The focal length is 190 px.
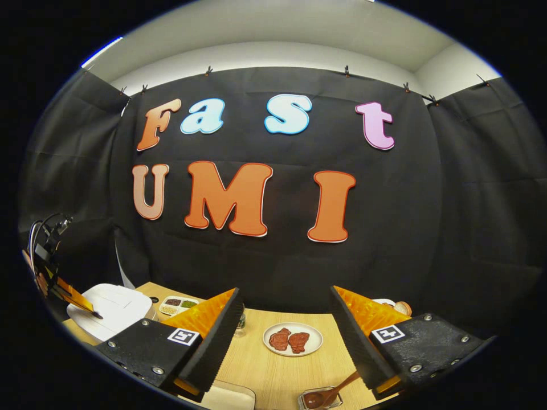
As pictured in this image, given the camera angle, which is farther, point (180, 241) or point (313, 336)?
point (180, 241)

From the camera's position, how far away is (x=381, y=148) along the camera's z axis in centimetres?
65.6

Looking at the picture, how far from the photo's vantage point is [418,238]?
635 millimetres

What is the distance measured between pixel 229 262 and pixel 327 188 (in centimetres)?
52.4

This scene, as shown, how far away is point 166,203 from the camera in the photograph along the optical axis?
0.74m

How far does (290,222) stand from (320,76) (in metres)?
0.82

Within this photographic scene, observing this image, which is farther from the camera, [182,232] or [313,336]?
[182,232]

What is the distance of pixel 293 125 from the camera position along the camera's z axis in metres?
0.68

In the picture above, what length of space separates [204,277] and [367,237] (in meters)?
0.74

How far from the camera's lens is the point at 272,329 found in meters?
0.49

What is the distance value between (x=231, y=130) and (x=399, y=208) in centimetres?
80.6

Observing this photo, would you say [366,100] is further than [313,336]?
Yes

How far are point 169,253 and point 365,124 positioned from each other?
1.13 meters

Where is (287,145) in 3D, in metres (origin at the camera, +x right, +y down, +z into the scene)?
(0.053, -0.266, 0.683)

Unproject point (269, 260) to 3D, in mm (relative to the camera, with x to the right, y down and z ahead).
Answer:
(-16, 252, 701)

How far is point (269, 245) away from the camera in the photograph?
699 millimetres

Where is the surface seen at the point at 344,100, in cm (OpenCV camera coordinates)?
(31.5, -54.7, 66.3)

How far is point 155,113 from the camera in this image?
0.72m

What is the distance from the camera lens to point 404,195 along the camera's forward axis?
2.115 ft

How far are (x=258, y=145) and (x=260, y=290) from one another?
68.8cm

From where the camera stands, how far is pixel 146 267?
81.7cm
